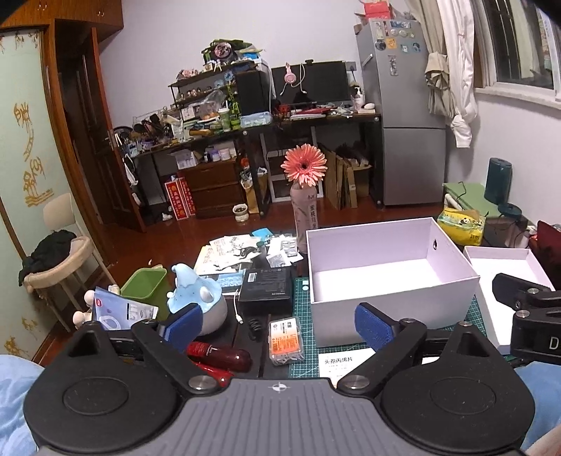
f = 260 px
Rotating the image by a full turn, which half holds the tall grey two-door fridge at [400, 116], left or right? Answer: Right.
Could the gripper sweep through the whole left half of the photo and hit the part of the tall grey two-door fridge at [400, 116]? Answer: No.
